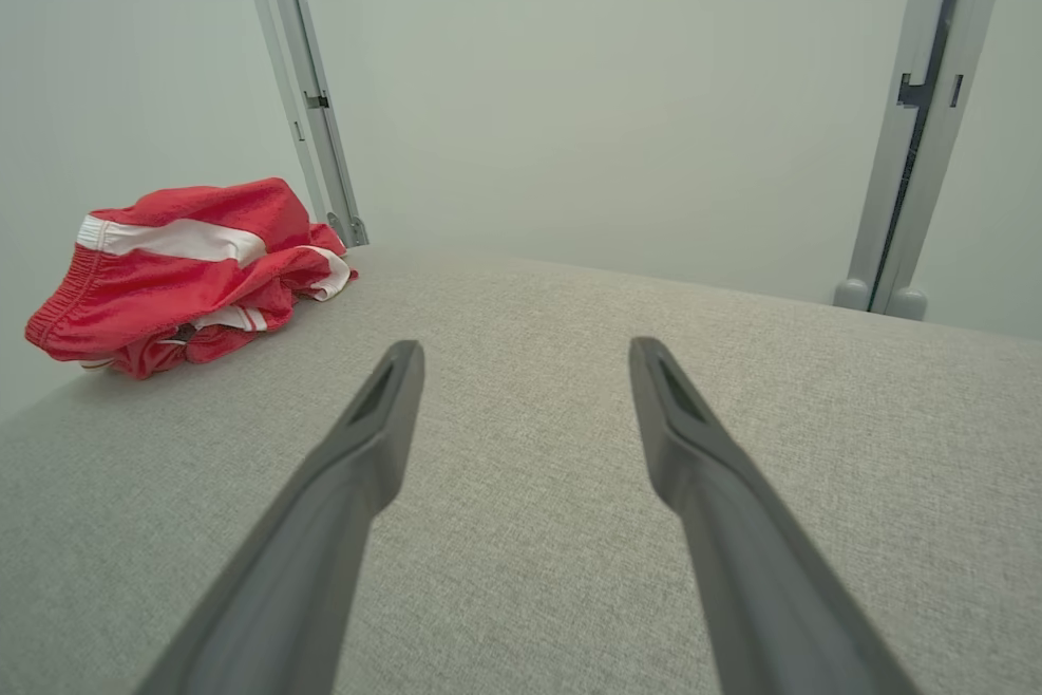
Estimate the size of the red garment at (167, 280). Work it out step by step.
True span ≈ 28.2 cm
Edges: (27, 326), (330, 228)
Span in the image = √((330 - 27)² + (326 - 228)²) = 318 px
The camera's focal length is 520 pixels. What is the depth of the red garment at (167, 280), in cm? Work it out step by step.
Depth = focal length × true span / span in the image = 520 × 28.2 / 318 = 46.1 cm
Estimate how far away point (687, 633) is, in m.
0.204
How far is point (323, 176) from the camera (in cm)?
107.3
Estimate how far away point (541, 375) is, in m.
0.354
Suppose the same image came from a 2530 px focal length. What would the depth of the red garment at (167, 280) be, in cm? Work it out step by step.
Depth = focal length × true span / span in the image = 2530 × 28.2 / 318 = 224.4 cm
